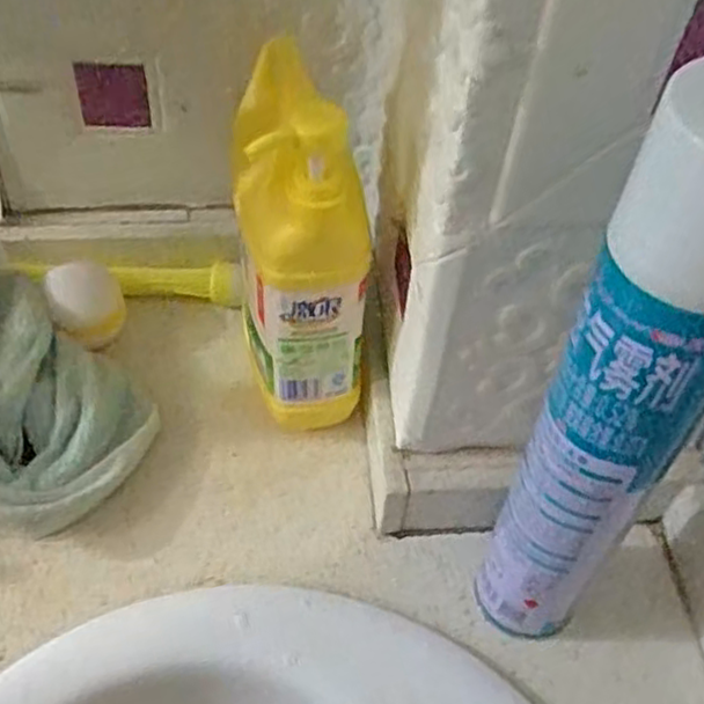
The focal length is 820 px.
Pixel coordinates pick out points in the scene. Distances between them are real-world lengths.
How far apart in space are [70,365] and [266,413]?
14.0cm

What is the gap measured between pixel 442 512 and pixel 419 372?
11.1 centimetres

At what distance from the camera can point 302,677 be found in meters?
0.458

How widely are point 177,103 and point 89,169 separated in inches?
3.42

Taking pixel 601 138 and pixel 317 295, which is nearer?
pixel 601 138

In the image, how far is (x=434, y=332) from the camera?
448mm

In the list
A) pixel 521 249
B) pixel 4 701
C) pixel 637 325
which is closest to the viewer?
pixel 637 325

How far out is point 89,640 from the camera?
47.1 cm

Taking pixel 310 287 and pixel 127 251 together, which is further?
pixel 127 251

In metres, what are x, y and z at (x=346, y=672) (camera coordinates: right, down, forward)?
(-0.003, 0.187, 0.458)

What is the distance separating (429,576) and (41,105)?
41.6 centimetres

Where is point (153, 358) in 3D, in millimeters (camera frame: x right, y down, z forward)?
(-148, 6, 610)

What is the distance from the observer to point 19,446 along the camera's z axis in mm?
527

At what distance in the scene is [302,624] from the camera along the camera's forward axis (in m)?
0.478

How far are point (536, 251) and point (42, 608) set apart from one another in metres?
0.363

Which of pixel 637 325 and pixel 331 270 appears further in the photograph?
pixel 331 270

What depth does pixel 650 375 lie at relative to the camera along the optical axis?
1.011ft

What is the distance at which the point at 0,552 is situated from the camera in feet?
1.678

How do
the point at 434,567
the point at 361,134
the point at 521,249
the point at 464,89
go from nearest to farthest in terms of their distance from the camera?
the point at 464,89, the point at 521,249, the point at 434,567, the point at 361,134

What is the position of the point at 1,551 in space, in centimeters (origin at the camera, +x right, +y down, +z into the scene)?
(-22.7, 12.9, 51.2)

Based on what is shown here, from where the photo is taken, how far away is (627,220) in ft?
0.951

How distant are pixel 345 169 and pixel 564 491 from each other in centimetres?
19.3

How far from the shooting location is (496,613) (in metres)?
0.486
